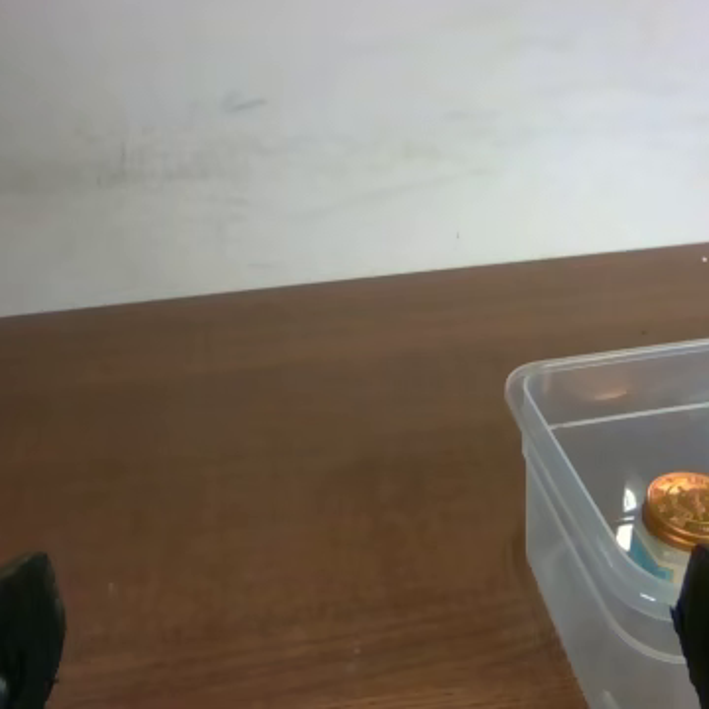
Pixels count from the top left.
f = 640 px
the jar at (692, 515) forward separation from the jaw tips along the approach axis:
0.133 metres
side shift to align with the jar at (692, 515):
Right 0.129 metres
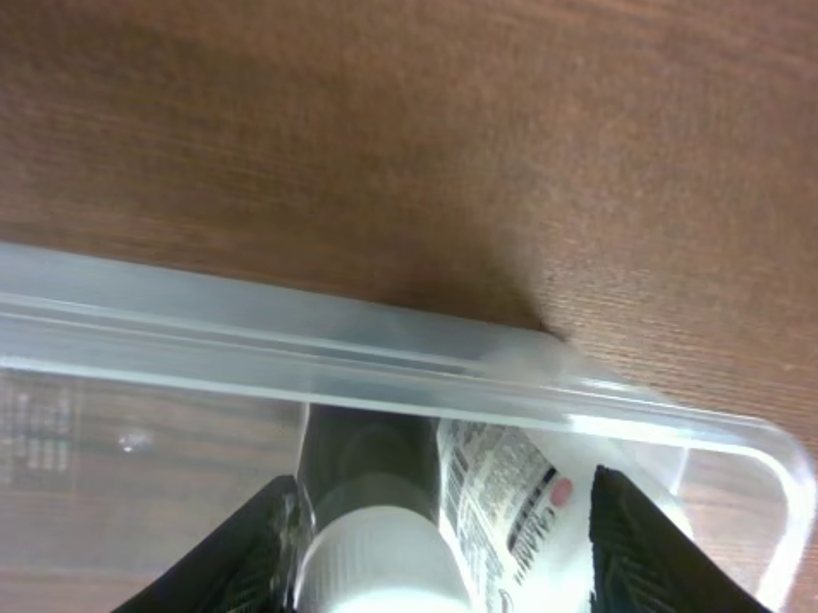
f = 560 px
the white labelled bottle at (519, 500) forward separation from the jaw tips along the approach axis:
0.031 metres
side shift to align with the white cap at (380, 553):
Left 0.007 metres
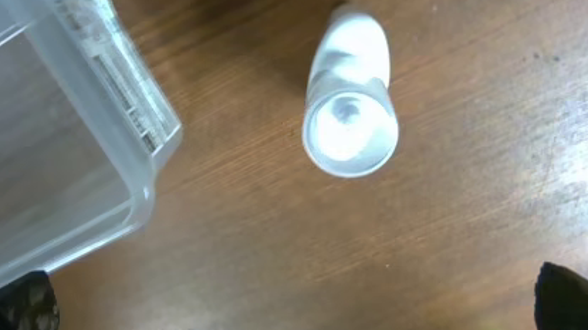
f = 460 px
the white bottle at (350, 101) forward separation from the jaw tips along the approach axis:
0.063 metres
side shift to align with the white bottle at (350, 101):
Right 0.022 metres
